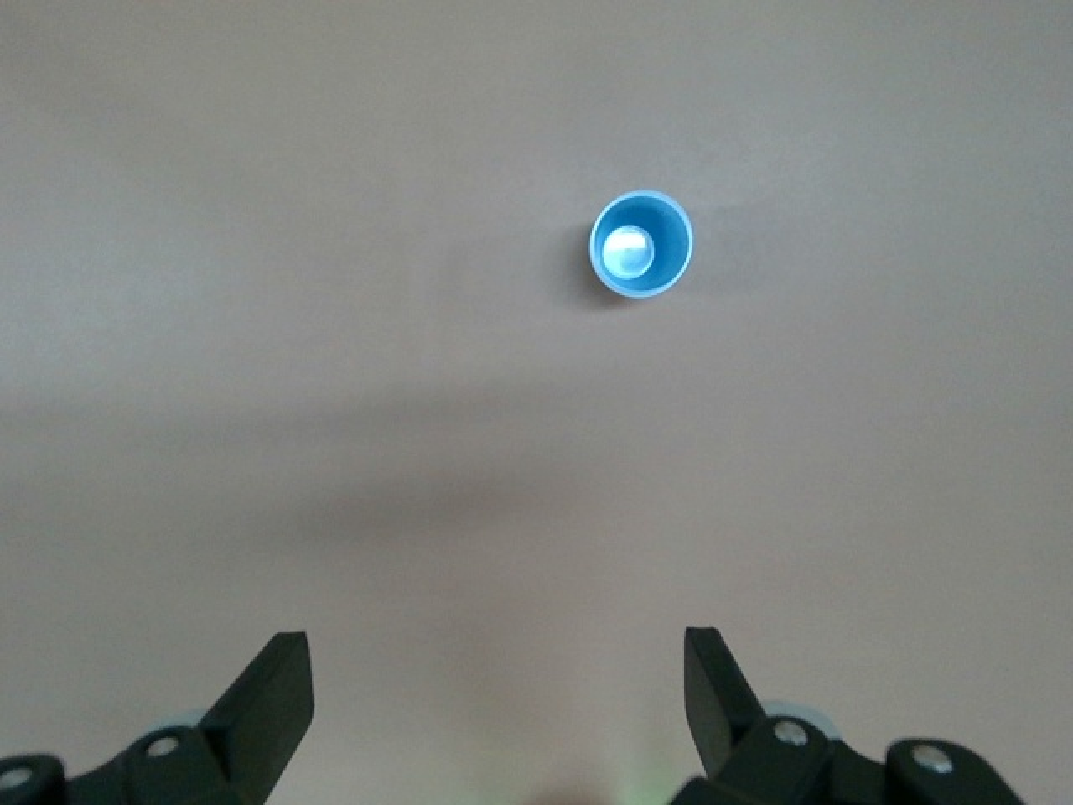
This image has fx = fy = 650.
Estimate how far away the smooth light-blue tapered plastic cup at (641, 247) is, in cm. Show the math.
Actual size ≈ 8.9 cm
Edges: (641, 190), (641, 297)
Apparent size = 297 - 190 = 107 px
Distance = focal length · actual size / apparent size = 650 · 8.9 / 107 = 54.1 cm
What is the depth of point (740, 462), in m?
0.630
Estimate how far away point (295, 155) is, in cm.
59.9
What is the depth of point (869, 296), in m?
0.597
